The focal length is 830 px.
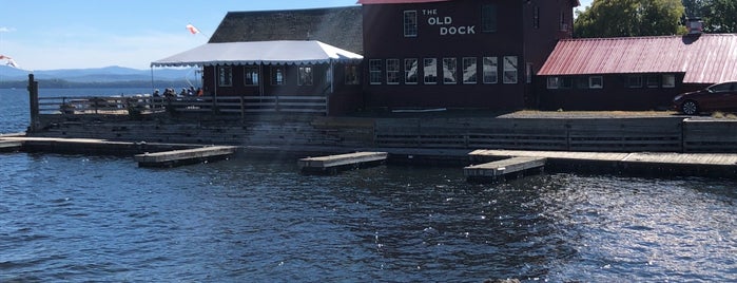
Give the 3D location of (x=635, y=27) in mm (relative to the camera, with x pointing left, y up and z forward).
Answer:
(-17207, 7311, 53469)

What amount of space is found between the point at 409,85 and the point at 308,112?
219 inches

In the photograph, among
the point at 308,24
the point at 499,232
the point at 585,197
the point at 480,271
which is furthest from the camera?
the point at 308,24

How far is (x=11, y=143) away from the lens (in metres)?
38.8

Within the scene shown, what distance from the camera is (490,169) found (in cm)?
2573

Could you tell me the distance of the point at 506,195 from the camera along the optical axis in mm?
23922

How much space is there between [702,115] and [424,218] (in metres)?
16.7

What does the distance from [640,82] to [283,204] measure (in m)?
20.6

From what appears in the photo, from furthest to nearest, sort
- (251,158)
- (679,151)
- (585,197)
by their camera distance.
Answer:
(251,158) → (679,151) → (585,197)

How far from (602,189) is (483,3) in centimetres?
1579

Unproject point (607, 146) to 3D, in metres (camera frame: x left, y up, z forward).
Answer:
(-8.54, -0.17, 29.59)

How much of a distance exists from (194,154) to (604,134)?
1558 centimetres

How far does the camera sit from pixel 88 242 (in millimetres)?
19234

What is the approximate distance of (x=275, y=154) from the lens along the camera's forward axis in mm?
33812

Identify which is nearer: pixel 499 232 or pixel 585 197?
pixel 499 232

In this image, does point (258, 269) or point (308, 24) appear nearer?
point (258, 269)

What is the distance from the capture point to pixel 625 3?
52.9 meters

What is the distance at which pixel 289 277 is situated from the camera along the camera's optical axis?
627 inches

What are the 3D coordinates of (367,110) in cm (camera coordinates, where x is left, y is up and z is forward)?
(5, 152, 4053)

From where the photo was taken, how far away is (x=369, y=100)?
4084cm

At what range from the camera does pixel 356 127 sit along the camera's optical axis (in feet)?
110

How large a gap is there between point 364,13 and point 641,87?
1342 cm
